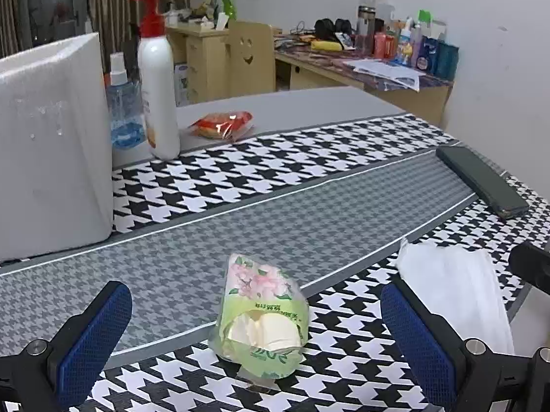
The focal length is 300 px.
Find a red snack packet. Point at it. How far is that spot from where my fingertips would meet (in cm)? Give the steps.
Where the fingertips would meet: pixel (254, 273), depth ≈ 13.1 cm
Red snack packet: pixel (216, 124), depth ≈ 39.3 cm
Forward = object depth - fingertip depth = 39.3 - 13.1 = 26.2 cm
Right of the fingertips ≈ -5.2 cm
Down from the fingertips ≈ -12.9 cm
Distance = sqrt(forward^2 + right^2 + down^2) = sqrt(26.2^2 + (-5.2)^2 + (-12.9)^2) = 29.7 cm
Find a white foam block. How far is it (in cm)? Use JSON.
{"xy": [12, 147], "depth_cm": 16.0}
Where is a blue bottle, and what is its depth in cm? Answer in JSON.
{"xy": [123, 96], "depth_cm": 34.5}
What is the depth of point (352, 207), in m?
0.292
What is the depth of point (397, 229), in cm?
26.6
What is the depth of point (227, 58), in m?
1.365
